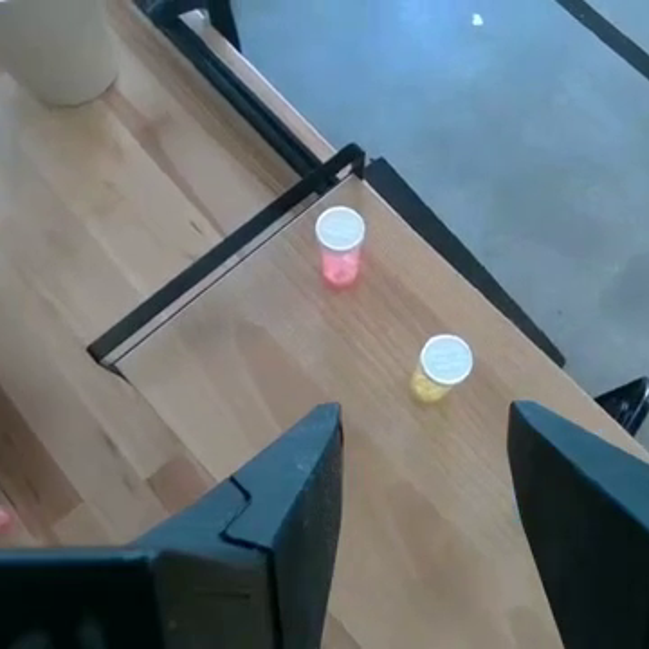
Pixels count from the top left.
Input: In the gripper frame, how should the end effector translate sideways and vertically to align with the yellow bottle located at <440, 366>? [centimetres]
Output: 2.0 centimetres right, 6.9 centimetres down.
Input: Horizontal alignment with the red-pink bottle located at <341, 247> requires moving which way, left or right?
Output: Left.
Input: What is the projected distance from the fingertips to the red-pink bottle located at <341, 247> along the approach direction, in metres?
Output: 0.213 metres.
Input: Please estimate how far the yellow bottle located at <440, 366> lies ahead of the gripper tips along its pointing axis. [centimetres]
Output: 17.7 centimetres.
